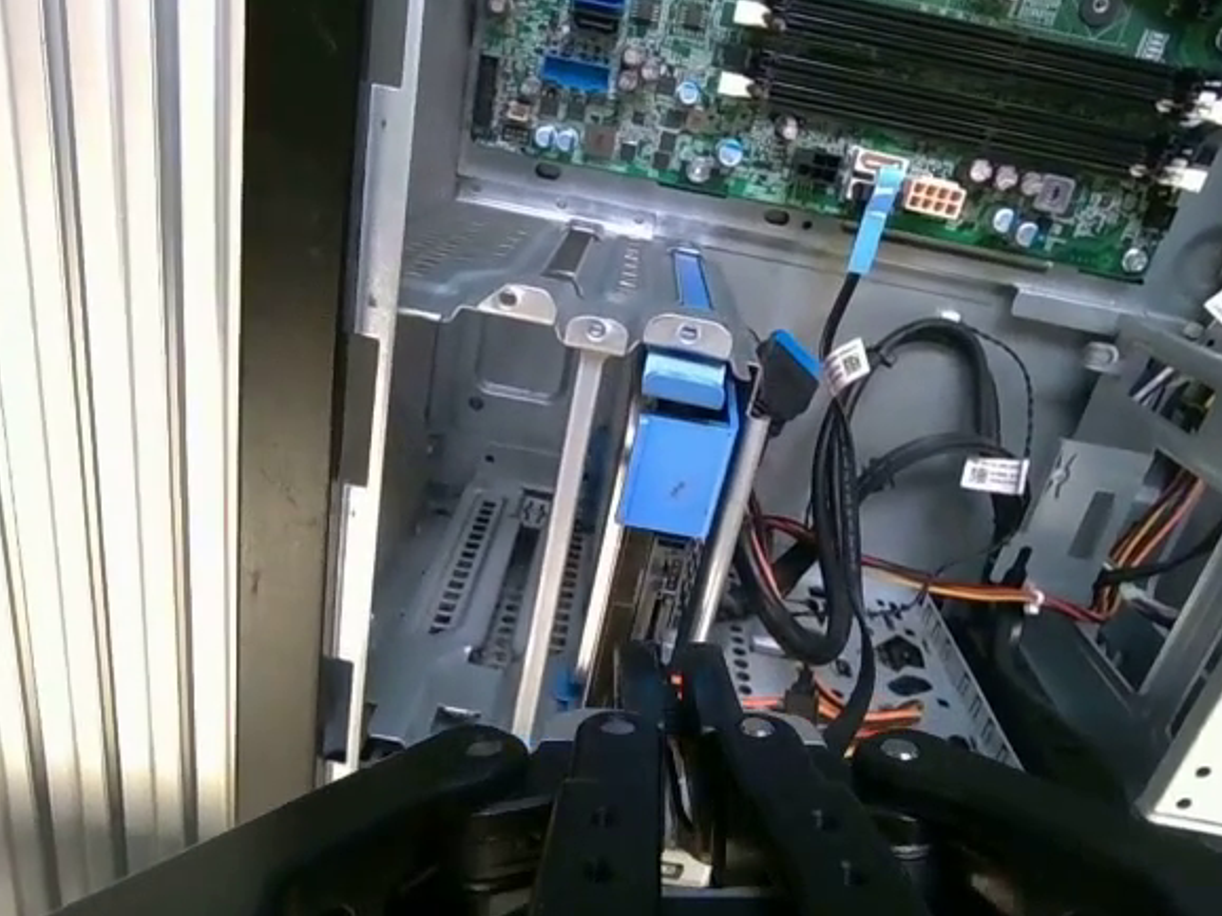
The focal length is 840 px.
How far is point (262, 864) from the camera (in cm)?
8.3
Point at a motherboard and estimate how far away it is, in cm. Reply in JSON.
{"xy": [760, 62], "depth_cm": 26.4}
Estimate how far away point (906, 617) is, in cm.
35.6
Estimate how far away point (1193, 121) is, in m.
0.27
